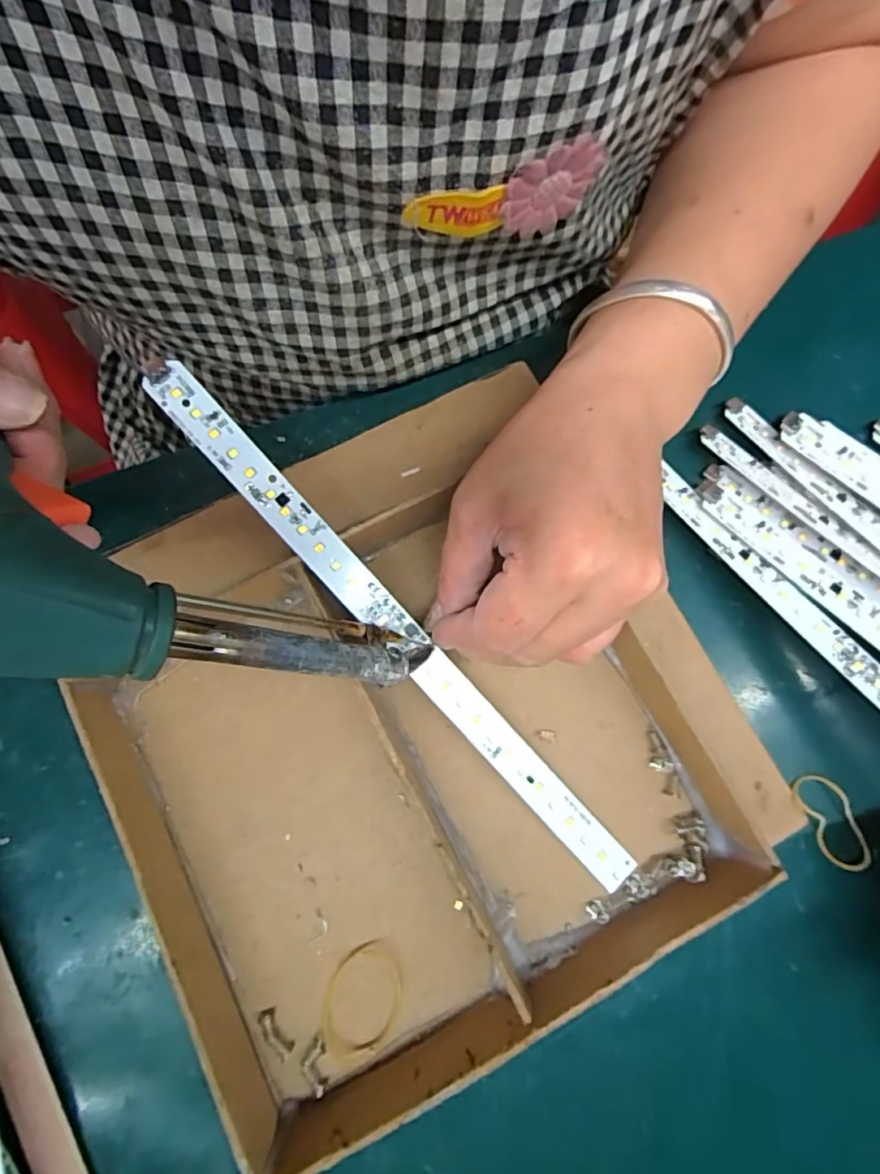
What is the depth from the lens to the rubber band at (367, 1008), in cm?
22.5
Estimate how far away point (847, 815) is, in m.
0.241
